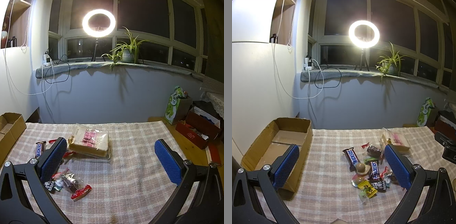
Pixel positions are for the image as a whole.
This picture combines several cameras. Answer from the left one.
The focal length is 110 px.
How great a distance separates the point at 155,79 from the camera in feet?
2.393

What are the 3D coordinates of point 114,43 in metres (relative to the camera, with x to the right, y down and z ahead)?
(0.039, -0.903, 1.188)

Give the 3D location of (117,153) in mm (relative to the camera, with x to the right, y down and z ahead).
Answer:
(17, 121, 291)

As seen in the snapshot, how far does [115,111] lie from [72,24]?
4.277ft

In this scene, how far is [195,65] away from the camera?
1.356 m

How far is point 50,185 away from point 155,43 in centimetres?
175.3

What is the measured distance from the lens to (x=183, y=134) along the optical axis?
666 mm

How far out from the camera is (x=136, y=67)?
679mm

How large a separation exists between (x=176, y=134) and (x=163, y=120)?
0.188 m

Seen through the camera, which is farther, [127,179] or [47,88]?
[47,88]

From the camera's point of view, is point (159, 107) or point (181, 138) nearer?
point (181, 138)

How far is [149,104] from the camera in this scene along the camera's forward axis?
0.829m

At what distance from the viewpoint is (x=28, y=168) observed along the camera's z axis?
50mm

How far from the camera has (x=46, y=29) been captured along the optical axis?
0.614 metres

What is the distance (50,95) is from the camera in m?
0.728

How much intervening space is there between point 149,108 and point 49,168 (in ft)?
2.831

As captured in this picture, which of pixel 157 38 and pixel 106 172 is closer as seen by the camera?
pixel 106 172

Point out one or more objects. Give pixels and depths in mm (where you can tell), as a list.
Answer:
- red box [200,129]: 587 mm
- bagged sandwich bread [90,142]: 272 mm
- clear red-ended wrapper [73,183]
- green paper bag [174,108]: 749 mm
- ring light [99,22]
- potted plant [127,51]: 623 mm
